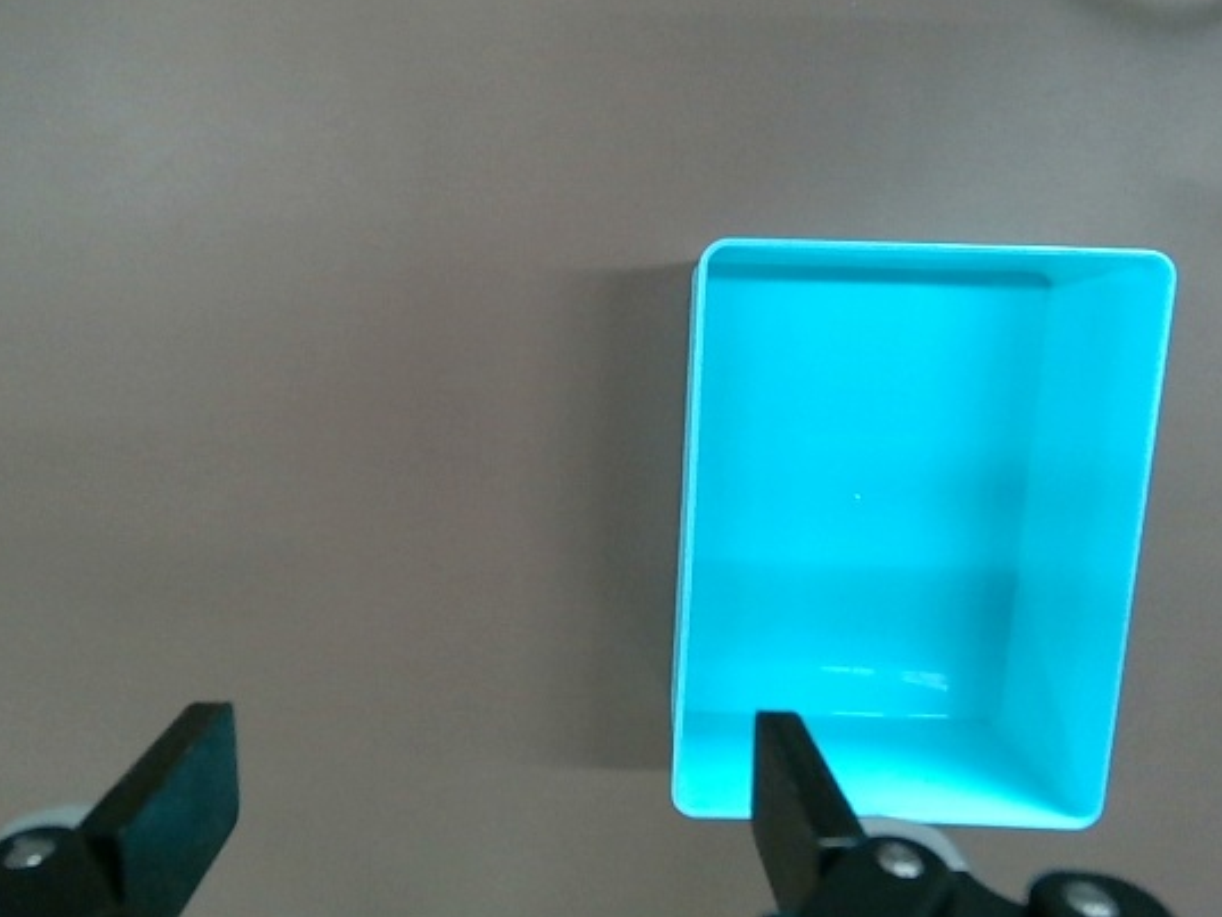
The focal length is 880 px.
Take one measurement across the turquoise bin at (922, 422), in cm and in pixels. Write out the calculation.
Physical size ≈ 25.4 cm
Edge pixels: (684, 521), (1138, 544)
Apparent size = √((1138 − 684)² + (544 − 521)²) = 455 px
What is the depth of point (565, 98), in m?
0.529
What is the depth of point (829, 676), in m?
0.588
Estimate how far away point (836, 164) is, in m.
0.532
